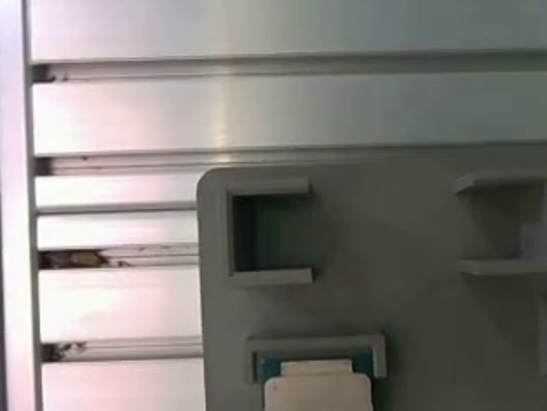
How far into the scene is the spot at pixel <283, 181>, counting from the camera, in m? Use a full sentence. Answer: The spot at pixel <283, 181> appears at a camera distance of 0.258 metres.
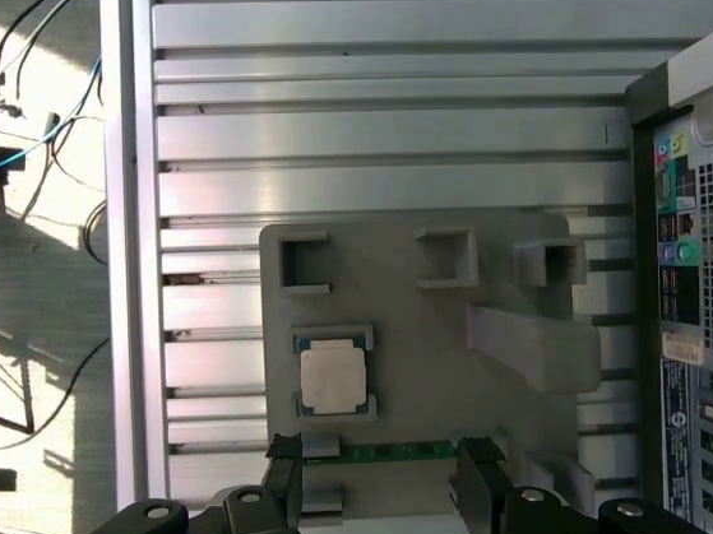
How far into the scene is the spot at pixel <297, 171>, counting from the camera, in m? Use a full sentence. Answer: The spot at pixel <297, 171> appears at a camera distance of 0.353 metres.
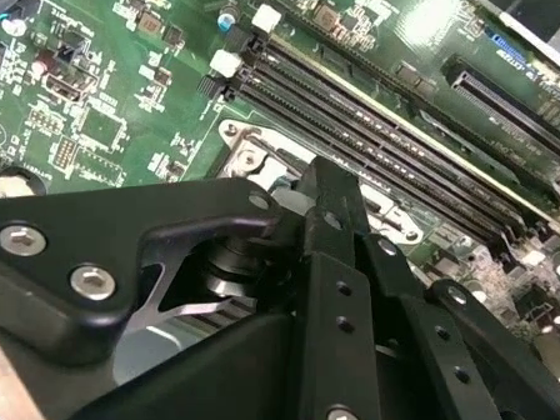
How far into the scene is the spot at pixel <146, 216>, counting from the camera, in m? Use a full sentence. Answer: The spot at pixel <146, 216> appears at a camera distance of 0.089 metres.
